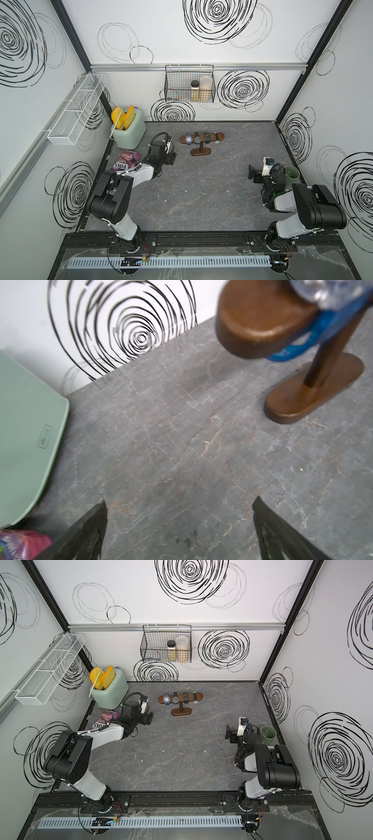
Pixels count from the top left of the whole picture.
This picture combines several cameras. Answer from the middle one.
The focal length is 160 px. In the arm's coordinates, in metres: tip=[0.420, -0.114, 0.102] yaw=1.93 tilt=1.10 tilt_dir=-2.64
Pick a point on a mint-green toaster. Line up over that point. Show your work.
Mint-green toaster: pixel (4, 430)
Going straight down, the gripper lands at: (203, 522)
Gap right in the image: about -0.245 m
Gap up in the image: about 0.099 m
Image right, in the arm's axes = (cos(yaw), sin(yaw)) = (cos(1.93), sin(1.93)) = (-0.352, 0.936)
Image up, in the arm's axes = (-sin(yaw), cos(yaw)) = (-0.936, -0.352)
Move = gap right * image right + gap up * image up = -0.245 * (-0.352, 0.936) + 0.099 * (-0.936, -0.352) = (-0.006, -0.264) m
New position = tip + move = (0.420, -0.114) + (-0.006, -0.264) = (0.414, -0.378) m
Distance to move = sqrt((-0.006)^2 + (-0.264)^2) = 0.264 m
Lined up before the move (within 0.02 m)? 0.264 >= 0.02, so no
